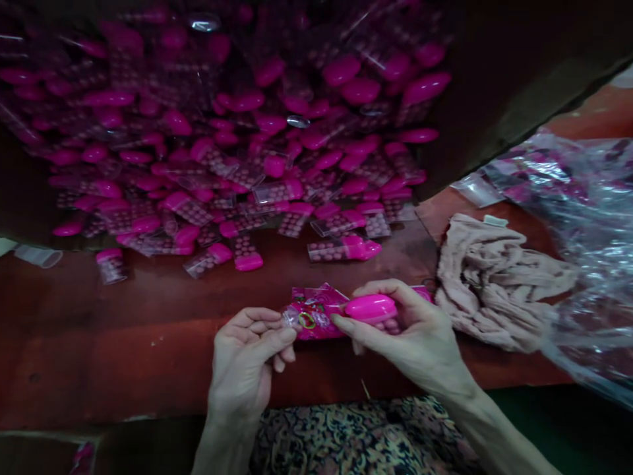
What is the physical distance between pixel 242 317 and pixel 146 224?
0.691ft

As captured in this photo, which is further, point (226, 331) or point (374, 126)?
point (374, 126)

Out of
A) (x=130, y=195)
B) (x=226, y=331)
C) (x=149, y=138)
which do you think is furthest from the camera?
(x=130, y=195)

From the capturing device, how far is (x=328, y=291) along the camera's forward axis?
28.4 centimetres

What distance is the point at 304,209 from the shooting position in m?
0.306

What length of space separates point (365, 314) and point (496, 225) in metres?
0.260

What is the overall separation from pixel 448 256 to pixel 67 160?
0.523 metres

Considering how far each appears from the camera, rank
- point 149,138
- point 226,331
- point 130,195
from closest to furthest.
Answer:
point 226,331
point 149,138
point 130,195

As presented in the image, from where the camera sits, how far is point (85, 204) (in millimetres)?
224

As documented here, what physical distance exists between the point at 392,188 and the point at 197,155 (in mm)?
275

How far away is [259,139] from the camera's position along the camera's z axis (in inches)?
11.29

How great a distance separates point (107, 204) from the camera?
0.234 meters

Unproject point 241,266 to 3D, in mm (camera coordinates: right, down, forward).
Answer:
(-104, 53, 274)

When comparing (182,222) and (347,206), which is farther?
(347,206)

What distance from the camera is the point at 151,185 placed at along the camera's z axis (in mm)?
249

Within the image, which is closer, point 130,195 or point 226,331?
point 226,331

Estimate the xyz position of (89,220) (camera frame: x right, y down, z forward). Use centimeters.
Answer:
(-35.0, -3.5, 24.5)

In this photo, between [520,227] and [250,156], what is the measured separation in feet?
1.283

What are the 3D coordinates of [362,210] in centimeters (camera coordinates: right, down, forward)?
(6.2, -5.2, 32.8)

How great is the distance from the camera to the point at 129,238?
0.829ft

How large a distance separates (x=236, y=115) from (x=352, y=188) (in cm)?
21.1

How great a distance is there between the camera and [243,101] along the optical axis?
0.812ft

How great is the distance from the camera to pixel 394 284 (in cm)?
19.8
